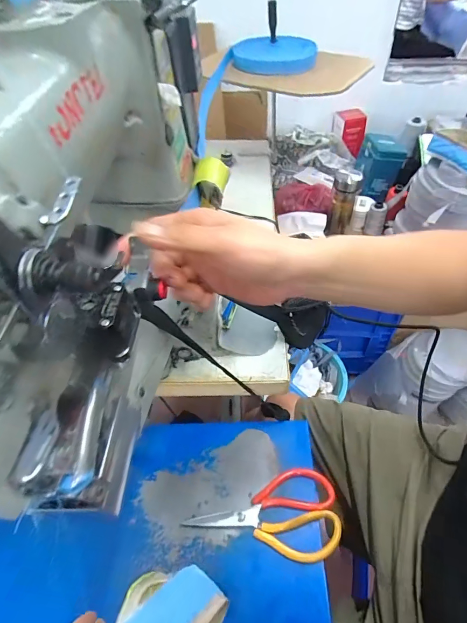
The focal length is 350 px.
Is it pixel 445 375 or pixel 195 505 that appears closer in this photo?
pixel 195 505

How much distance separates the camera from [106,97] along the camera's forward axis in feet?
0.96

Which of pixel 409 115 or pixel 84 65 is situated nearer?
pixel 84 65

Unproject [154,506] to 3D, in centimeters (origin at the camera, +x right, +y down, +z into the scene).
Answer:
(-10.2, 25.8, 47.4)

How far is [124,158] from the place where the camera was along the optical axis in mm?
347

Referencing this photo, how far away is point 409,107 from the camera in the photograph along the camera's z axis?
49.00 inches

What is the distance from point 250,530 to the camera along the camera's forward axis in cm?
44.3

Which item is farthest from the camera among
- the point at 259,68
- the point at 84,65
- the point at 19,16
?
the point at 259,68

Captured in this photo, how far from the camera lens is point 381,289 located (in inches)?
12.70

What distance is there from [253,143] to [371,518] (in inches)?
35.12

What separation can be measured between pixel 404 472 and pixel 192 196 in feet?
1.64

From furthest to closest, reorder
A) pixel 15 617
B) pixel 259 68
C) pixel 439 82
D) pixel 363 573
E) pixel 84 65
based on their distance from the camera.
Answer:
pixel 439 82 > pixel 259 68 > pixel 363 573 > pixel 15 617 > pixel 84 65

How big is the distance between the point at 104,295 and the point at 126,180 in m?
0.17

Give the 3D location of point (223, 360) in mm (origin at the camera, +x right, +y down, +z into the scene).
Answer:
(-13, 73, 518)

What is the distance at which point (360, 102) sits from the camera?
4.004 feet

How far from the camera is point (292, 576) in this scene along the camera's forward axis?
43.2 cm

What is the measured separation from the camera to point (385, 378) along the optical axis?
108.8 cm

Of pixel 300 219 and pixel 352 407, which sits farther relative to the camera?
pixel 300 219

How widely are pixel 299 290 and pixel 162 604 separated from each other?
1.034 ft

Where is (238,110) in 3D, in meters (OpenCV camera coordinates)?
(0.019, -0.662, 1.169)

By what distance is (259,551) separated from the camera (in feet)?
1.43

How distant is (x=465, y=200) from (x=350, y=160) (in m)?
0.47

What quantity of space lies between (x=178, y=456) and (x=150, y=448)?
0.140ft
